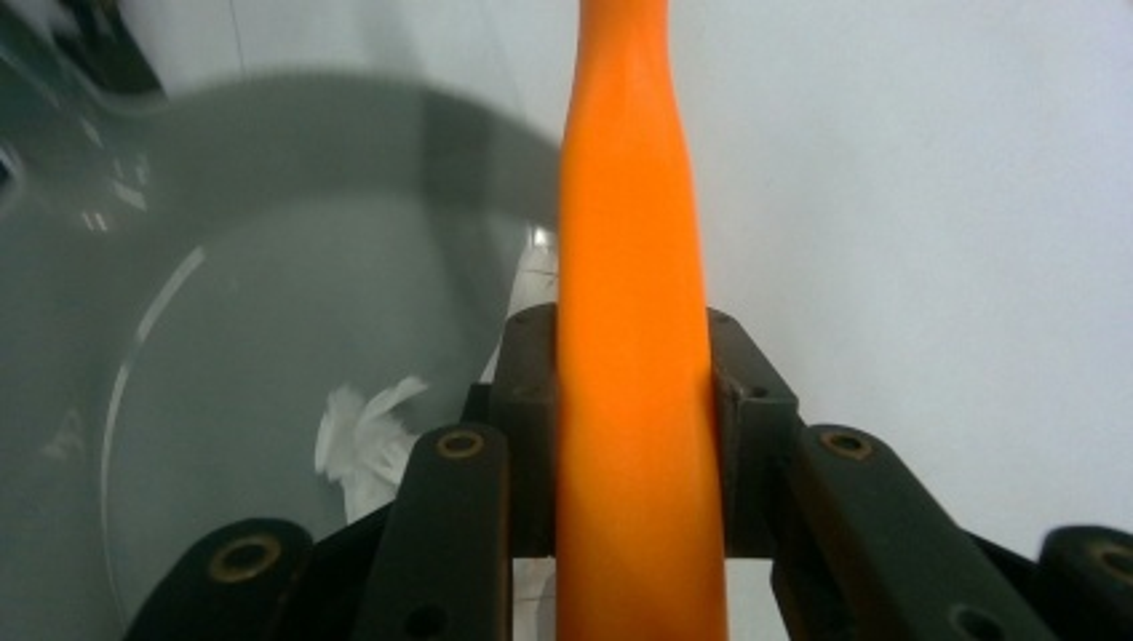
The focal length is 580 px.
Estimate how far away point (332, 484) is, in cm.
15.7
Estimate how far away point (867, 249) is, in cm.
20.4
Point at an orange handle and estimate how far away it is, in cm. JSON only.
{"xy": [639, 543], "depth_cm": 7.5}
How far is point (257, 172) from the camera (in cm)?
19.0
